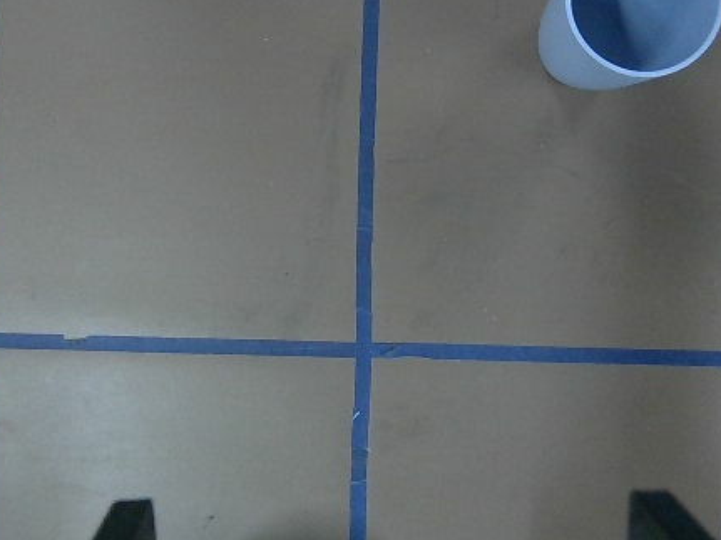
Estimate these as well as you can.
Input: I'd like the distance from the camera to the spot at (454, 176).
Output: 19.2 inches
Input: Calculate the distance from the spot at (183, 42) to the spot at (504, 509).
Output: 14.1 inches
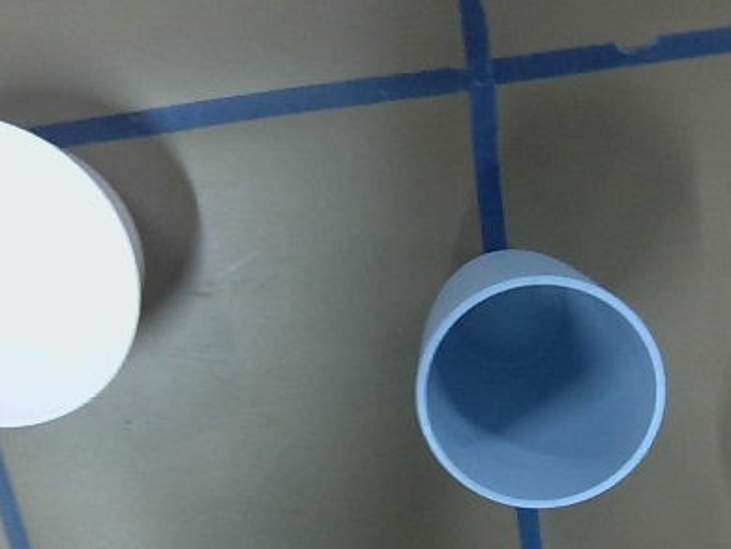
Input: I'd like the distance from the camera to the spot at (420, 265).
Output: 14.9 inches
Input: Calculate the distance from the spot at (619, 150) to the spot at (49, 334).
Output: 10.0 inches
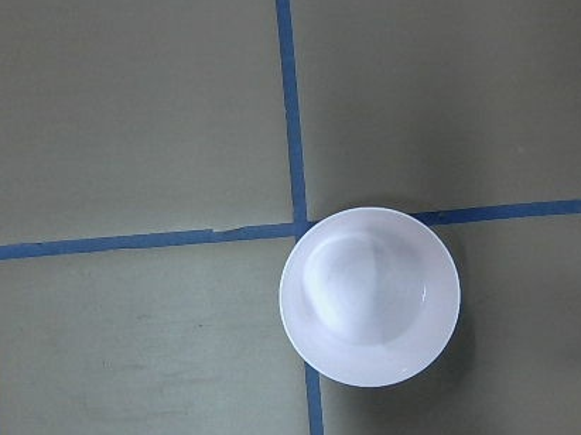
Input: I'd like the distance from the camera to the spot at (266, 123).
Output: 18.8 inches
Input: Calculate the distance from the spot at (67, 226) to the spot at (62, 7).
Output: 6.1 inches
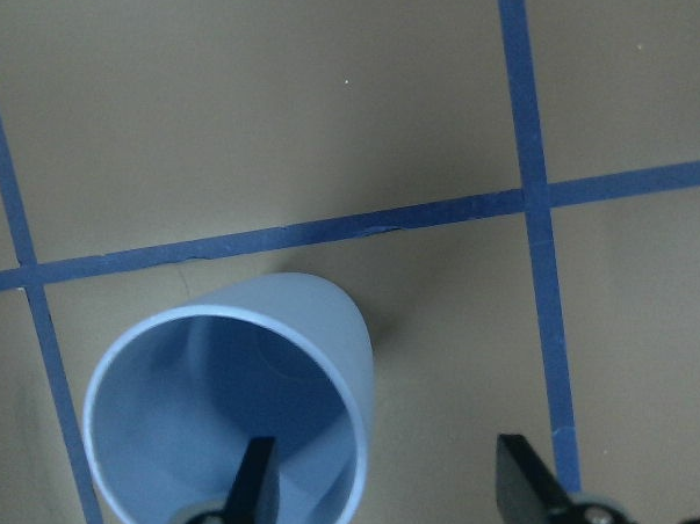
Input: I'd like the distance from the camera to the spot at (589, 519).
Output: 4.2 inches
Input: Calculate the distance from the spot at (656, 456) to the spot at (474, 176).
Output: 5.7 inches
